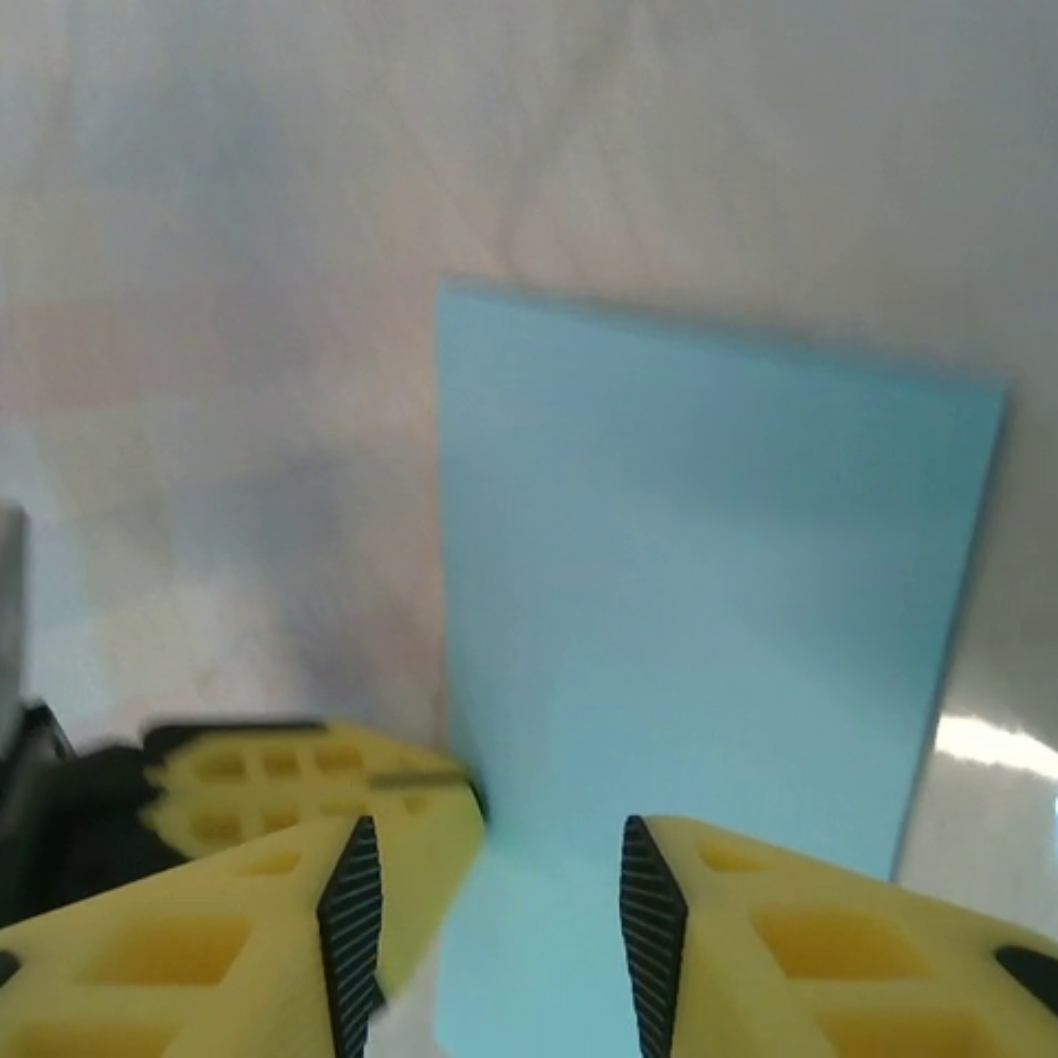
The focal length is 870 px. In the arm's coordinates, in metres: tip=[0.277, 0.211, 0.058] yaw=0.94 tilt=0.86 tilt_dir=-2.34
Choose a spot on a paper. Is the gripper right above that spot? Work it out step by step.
Paper: at (717, 574)
Where the gripper would land: (758, 698)
Offset right in the image ≈ -0.008 m
Offset up in the image ≈ 0.016 m
Image right, in the arm's axes = (cos(yaw), sin(yaw)) = (cos(0.94), sin(0.94)) = (0.590, 0.808)
Image up, in the arm's axes = (-sin(yaw), cos(yaw)) = (-0.808, 0.590)
Move = offset right * image right + offset up * image up = -0.008 * (0.590, 0.808) + 0.016 * (-0.808, 0.590) = (-0.018, 0.003) m
Target = tip + move = (0.277, 0.211) + (-0.018, 0.003) = (0.259, 0.214) m
Distance to move = sqrt((-0.018)^2 + 0.003^2) = 0.018 m
Lined up (within 0.02 m)? 0.018 < 0.02, so yes
